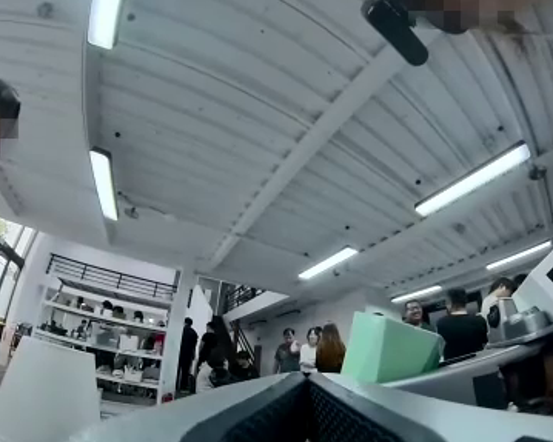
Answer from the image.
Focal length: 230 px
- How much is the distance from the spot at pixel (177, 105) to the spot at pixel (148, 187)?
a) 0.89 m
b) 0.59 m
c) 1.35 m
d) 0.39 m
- c
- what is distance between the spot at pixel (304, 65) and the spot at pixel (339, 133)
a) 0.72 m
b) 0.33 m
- a
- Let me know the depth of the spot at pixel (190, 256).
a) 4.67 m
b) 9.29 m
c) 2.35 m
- a
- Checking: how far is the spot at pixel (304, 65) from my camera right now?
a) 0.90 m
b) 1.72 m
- b
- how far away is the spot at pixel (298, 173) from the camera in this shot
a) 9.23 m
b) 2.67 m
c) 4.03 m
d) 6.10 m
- b
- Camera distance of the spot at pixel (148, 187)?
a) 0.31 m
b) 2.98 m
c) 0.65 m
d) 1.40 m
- b
